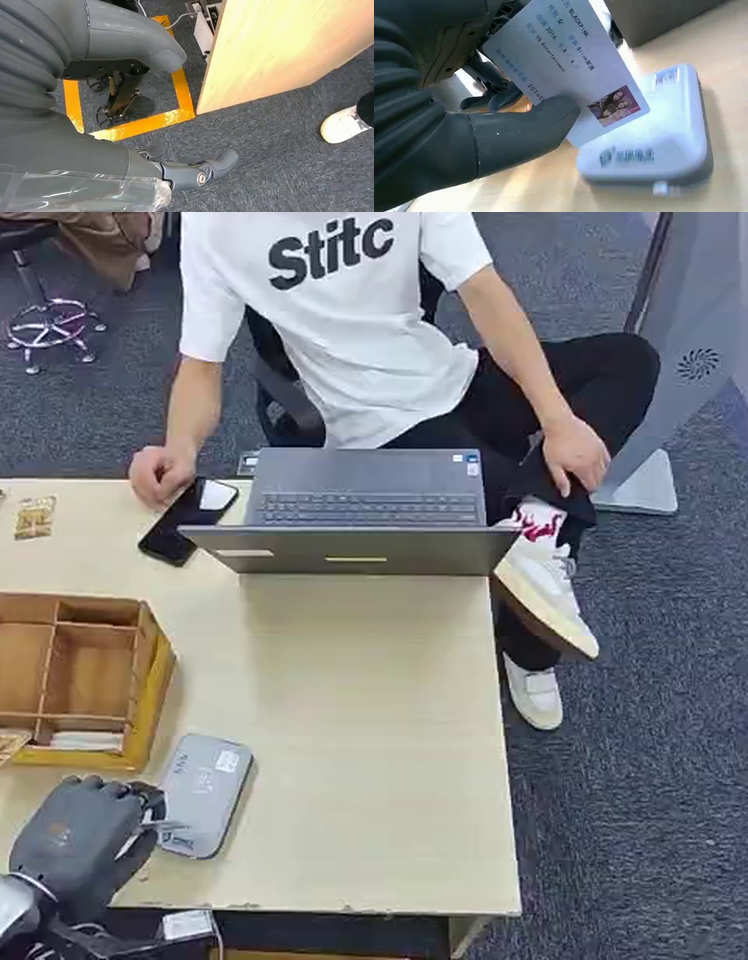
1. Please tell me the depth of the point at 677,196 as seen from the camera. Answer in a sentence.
Its depth is about 0.120 m.
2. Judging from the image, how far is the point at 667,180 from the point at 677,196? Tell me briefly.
Roughly 0.014 m in a straight line.
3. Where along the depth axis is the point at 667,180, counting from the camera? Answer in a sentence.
That's 0.117 m.
